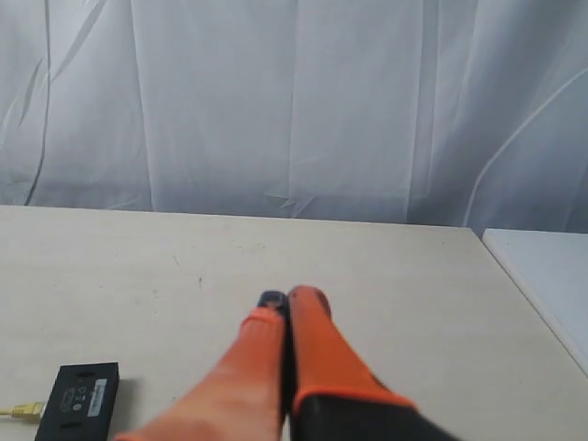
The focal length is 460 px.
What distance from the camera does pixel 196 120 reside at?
748 mm

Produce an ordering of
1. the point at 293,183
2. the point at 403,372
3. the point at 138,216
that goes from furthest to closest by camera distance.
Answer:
1. the point at 293,183
2. the point at 138,216
3. the point at 403,372

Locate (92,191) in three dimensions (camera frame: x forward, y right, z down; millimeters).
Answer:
(818, -357, -53)

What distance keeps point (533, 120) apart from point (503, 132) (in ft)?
0.155

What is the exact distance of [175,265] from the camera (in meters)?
0.636

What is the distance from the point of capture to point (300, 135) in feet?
2.492

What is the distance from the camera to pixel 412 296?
0.617 meters

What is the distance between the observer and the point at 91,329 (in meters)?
0.523

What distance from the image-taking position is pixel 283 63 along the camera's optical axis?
0.694 metres

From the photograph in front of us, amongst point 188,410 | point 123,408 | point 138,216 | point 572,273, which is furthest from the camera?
point 138,216

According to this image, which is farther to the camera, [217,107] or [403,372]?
[217,107]

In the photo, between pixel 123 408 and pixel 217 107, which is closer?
pixel 123 408

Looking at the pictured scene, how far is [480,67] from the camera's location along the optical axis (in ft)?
2.279

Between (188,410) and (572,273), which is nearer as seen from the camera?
(188,410)

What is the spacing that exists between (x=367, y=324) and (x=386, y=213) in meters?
0.314

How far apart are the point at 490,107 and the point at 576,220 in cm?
28.8

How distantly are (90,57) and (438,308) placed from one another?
2.037 feet

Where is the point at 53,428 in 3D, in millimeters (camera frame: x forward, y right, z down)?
(389, -198, 171)

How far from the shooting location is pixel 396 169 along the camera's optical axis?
0.789 metres

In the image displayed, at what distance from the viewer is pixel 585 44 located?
0.675 metres

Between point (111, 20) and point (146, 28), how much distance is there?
0.164 feet

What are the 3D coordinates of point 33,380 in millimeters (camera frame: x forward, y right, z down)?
(457, -254, 155)

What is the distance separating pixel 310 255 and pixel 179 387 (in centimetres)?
28.2
